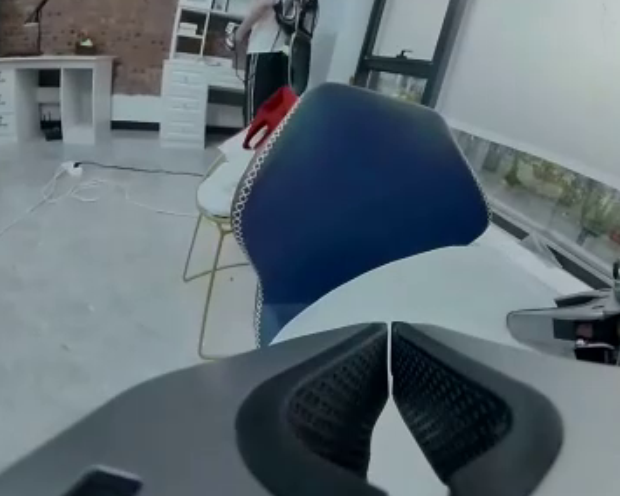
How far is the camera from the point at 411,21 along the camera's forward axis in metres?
1.420

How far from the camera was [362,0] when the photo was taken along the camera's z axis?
161.7cm

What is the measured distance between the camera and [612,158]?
0.581 m

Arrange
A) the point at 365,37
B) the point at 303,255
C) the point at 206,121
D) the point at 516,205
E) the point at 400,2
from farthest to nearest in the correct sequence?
the point at 206,121 > the point at 365,37 > the point at 400,2 > the point at 516,205 > the point at 303,255

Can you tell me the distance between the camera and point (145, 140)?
2.511 m

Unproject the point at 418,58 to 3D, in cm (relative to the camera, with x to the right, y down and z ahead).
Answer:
(69.7, -132.7, 143.8)

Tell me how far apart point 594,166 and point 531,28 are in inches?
31.50

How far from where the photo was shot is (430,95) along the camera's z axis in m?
1.322

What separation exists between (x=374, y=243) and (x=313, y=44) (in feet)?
8.806

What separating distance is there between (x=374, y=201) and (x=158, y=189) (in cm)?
179.6

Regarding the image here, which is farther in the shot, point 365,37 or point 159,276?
point 365,37

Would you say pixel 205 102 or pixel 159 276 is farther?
pixel 205 102

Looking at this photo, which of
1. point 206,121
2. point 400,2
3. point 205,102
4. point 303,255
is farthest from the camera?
point 206,121

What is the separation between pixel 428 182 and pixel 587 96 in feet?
3.602

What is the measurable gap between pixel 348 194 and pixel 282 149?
119 millimetres

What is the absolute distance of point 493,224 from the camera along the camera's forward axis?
3.598ft

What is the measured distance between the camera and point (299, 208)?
38.2cm

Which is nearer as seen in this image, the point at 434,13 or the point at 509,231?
the point at 509,231

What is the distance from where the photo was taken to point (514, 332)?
0.219 m

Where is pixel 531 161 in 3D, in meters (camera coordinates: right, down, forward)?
(1.109, -0.411, 0.979)

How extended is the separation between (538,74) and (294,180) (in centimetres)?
137.0

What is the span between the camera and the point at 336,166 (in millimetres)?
378

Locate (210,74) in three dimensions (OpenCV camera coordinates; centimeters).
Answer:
(-99.9, -151.5, 214.4)
